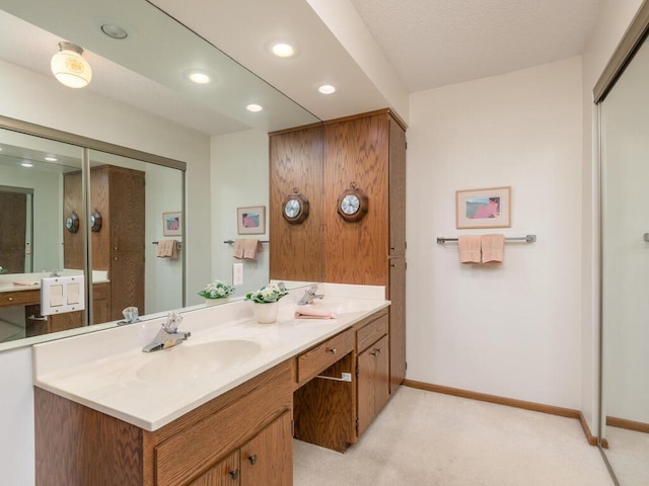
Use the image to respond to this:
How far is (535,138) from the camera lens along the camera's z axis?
2469 millimetres

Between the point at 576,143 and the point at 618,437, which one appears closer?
the point at 618,437

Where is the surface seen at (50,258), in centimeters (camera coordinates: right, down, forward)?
(-97, 6, 116)

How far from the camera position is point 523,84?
251 cm

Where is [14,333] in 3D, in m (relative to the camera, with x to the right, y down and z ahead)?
(-0.99, 0.29, 1.05)

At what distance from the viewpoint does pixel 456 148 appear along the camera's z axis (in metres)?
2.72

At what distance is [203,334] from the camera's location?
5.23ft

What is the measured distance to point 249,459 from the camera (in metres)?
1.12

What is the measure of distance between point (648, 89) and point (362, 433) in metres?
2.35

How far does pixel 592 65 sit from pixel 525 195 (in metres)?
0.89

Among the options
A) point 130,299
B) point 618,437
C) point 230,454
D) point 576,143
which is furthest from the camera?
point 576,143

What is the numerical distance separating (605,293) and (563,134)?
46.1 inches

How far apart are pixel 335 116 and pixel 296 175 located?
0.57m

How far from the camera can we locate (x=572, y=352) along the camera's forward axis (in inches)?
94.5

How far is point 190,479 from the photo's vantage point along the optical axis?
913 mm

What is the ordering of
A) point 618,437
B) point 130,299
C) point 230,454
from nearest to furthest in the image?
point 230,454, point 130,299, point 618,437

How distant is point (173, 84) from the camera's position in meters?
1.65

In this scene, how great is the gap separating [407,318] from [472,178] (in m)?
1.30

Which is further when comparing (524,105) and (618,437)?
(524,105)

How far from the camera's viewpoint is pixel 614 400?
185cm

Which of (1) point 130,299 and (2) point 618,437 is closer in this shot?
(1) point 130,299

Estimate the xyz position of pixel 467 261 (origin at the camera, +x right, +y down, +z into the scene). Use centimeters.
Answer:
(112, 15, 256)

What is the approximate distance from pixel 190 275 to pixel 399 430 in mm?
1715
